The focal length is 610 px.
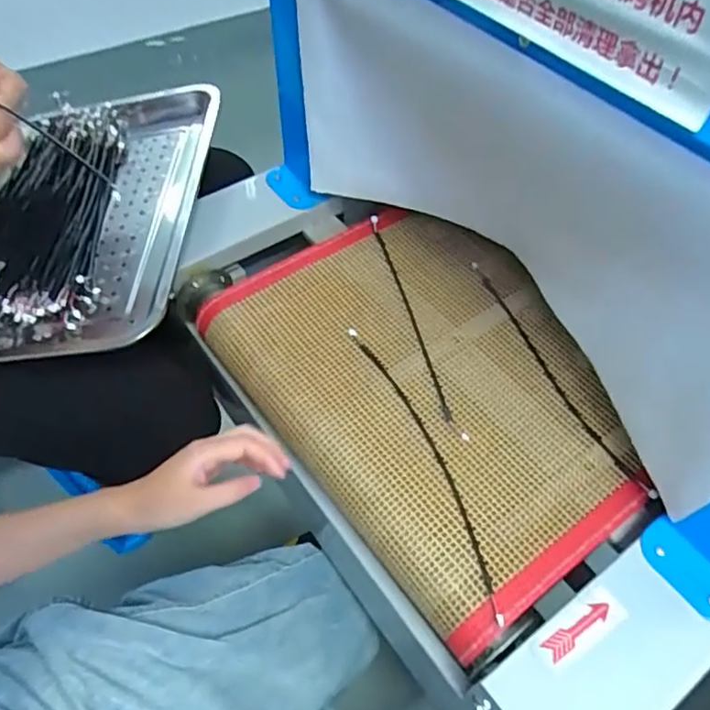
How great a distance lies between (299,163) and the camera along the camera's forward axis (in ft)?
2.237

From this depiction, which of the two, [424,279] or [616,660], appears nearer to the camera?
[616,660]

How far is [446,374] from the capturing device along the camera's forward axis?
0.552 m

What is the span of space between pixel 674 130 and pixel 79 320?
513mm

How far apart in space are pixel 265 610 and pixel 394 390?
236mm

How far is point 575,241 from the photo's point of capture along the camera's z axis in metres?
0.455

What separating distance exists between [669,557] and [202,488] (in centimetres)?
34.5

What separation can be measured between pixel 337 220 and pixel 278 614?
1.384ft

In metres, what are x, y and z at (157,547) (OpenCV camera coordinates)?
(-0.338, 0.328, 1.033)

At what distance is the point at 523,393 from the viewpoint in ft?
1.770

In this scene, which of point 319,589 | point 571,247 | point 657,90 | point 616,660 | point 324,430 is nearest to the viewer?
point 657,90

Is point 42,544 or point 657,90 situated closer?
point 657,90

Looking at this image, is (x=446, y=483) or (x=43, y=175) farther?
(x=43, y=175)

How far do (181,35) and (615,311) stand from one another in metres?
2.019

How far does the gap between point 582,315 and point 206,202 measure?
41.7 cm

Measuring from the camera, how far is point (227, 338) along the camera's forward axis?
1.916 ft

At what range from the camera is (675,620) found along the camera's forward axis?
415 mm

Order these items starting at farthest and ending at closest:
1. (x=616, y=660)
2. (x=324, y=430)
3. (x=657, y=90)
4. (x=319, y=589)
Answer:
(x=319, y=589)
(x=324, y=430)
(x=616, y=660)
(x=657, y=90)

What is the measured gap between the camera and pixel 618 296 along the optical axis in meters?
0.446

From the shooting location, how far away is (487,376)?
0.550 meters

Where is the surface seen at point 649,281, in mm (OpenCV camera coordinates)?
(197, -49, 405)

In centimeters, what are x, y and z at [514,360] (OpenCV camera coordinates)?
(14.8, 0.5, 56.2)

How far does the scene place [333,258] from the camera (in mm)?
634
